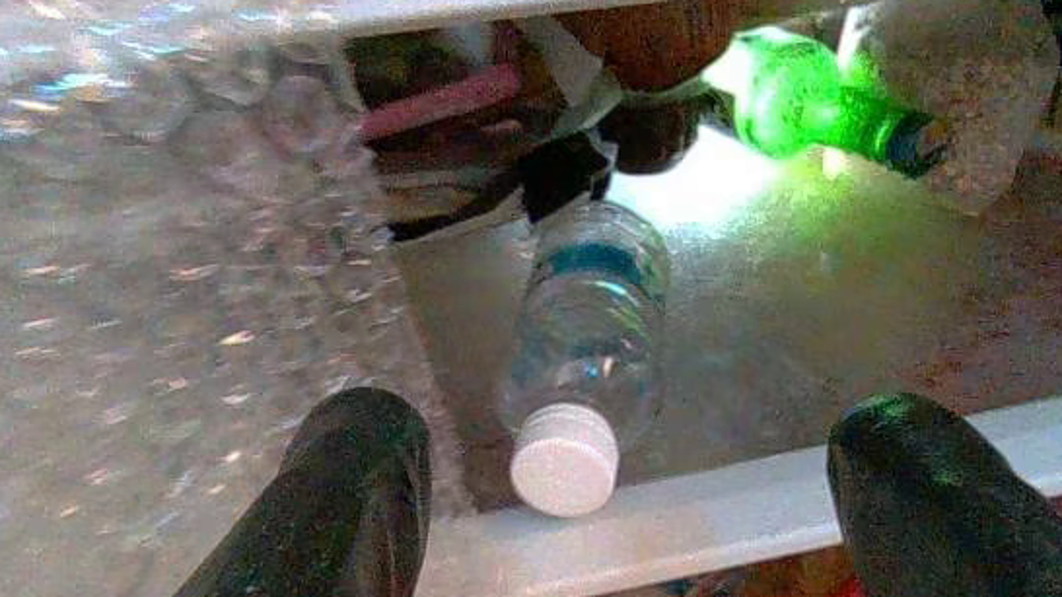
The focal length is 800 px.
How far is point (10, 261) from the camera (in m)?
0.119
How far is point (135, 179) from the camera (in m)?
0.124
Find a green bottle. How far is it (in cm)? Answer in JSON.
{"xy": [778, 88], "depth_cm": 46.6}
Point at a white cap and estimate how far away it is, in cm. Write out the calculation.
Pixel: (563, 471)
Opposite edges: (553, 513), (577, 405)
Span in the image = √((577 - 553)² + (513 - 405)²) = 111 px
Actual span ≈ 3.6 cm
Distance = focal length · actual span / span in the image = 800 · 3.6 / 111 = 25.9 cm
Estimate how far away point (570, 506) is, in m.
0.256
